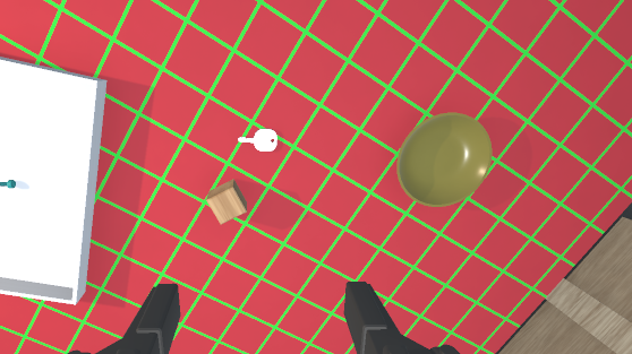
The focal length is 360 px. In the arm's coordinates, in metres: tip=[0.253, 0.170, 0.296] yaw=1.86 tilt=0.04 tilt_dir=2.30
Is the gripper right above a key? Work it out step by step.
Key: at (262, 139)
Going straight down, the gripper lands at: (251, 146)
Error right in the picture ≈ 0.012 m
Error up in the picture ≈ 0.009 m
Picture right, in the arm's axes = (cos(yaw), sin(yaw)) = (cos(1.86), sin(1.86)) = (-0.285, 0.958)
Picture up, in the arm's axes = (-sin(yaw), cos(yaw)) = (-0.958, -0.285)
Move = error right * picture right + error up * picture up = 0.012 * (-0.285, 0.958) + 0.009 * (-0.958, -0.285) = (-0.012, 0.009) m
New position = tip + move = (0.253, 0.170) + (-0.012, 0.009) = (0.241, 0.179) m
Distance to move = sqrt((-0.012)^2 + 0.009^2) = 0.015 m
Lined up (within 0.02 m)? 0.015 < 0.02, so yes
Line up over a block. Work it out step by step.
Block: at (227, 201)
Going straight down, the gripper lands at: (251, 146)
Error right in the picture ≈ -0.029 m
Error up in the picture ≈ -0.055 m
Picture right, in the arm's axes = (cos(yaw), sin(yaw)) = (cos(1.86), sin(1.86)) = (-0.285, 0.958)
Picture up, in the arm's axes = (-sin(yaw), cos(yaw)) = (-0.958, -0.285)
Move = error right * picture right + error up * picture up = -0.029 * (-0.285, 0.958) + (-0.055) * (-0.958, -0.285) = (0.061, -0.012) m
New position = tip + move = (0.253, 0.170) + (0.061, -0.012) = (0.314, 0.158) m
Distance to move = sqrt(0.061^2 + (-0.012)^2) = 0.062 m
Lined up before moving (within 0.02 m)? 0.062 >= 0.02, so no
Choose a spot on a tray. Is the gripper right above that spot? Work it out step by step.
Tray: at (2, 146)
Going straight down, the gripper lands at: (251, 146)
Error right in the picture ≈ -0.277 m
Error up in the picture ≈ 0.003 m
Picture right, in the arm's axes = (cos(yaw), sin(yaw)) = (cos(1.86), sin(1.86)) = (-0.285, 0.958)
Picture up, in the arm's axes = (-sin(yaw), cos(yaw)) = (-0.958, -0.285)
Move = error right * picture right + error up * picture up = -0.277 * (-0.285, 0.958) + 0.003 * (-0.958, -0.285) = (0.076, -0.266) m
New position = tip + move = (0.253, 0.170) + (0.076, -0.266) = (0.329, -0.096) m
Distance to move = sqrt(0.076^2 + (-0.266)^2) = 0.277 m
Lined up (within 0.02 m)? 0.277 >= 0.02, so no
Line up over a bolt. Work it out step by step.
Bolt: at (8, 183)
Going straight down, the gripper lands at: (251, 146)
Error right in the picture ≈ -0.273 m
Error up in the picture ≈ -0.037 m
Picture right, in the arm's axes = (cos(yaw), sin(yaw)) = (cos(1.86), sin(1.86)) = (-0.285, 0.958)
Picture up, in the arm's axes = (-sin(yaw), cos(yaw)) = (-0.958, -0.285)
Move = error right * picture right + error up * picture up = -0.273 * (-0.285, 0.958) + (-0.037) * (-0.958, -0.285) = (0.113, -0.251) m
New position = tip + move = (0.253, 0.170) + (0.113, -0.251) = (0.366, -0.081) m
Distance to move = sqrt(0.113^2 + (-0.251)^2) = 0.275 m
Lined up before moving (within 0.02 m)? 0.275 >= 0.02, so no
